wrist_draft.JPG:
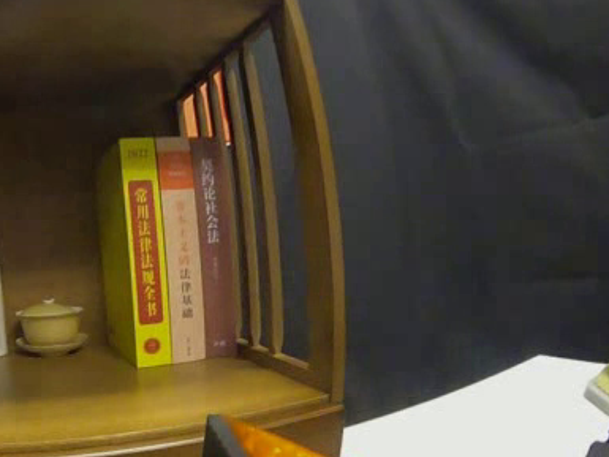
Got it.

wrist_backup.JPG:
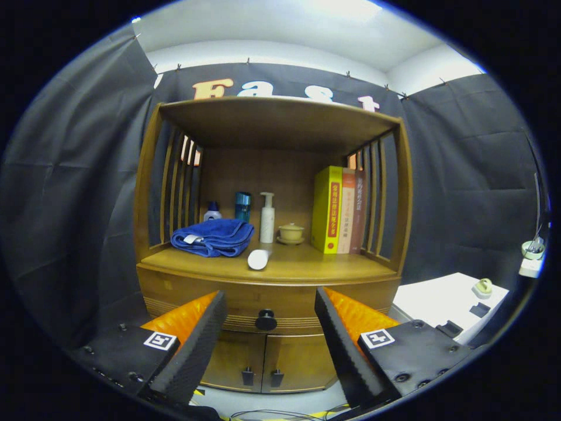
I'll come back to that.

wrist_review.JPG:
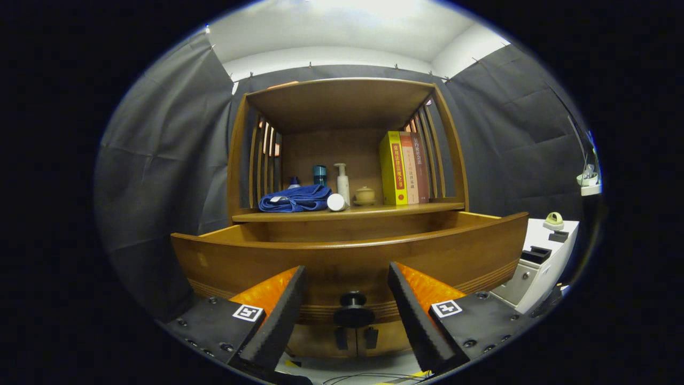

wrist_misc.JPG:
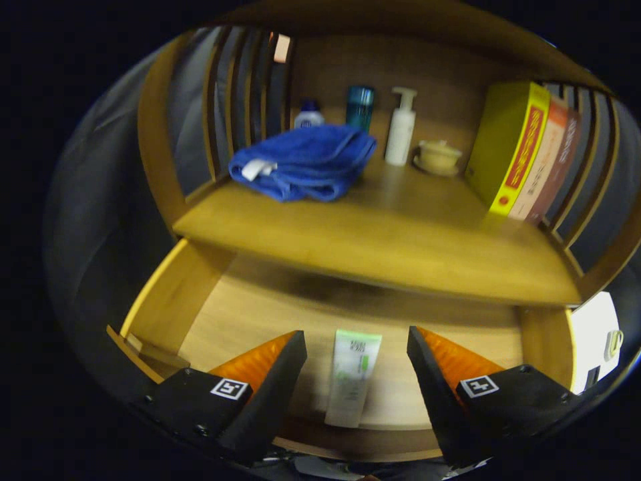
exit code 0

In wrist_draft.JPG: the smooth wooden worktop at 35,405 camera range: 388 mm
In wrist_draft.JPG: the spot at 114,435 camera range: 333 mm
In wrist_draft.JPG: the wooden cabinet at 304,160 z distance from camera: 463 mm
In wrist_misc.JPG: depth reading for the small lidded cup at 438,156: 349 mm
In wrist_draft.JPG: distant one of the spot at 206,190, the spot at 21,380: the spot at 206,190
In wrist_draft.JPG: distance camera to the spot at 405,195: 1728 mm
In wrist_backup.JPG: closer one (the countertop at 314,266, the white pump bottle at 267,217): the countertop
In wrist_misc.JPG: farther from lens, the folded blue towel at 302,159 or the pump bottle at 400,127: the pump bottle
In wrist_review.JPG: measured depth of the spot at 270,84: 1278 mm
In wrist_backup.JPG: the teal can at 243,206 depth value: 664 mm
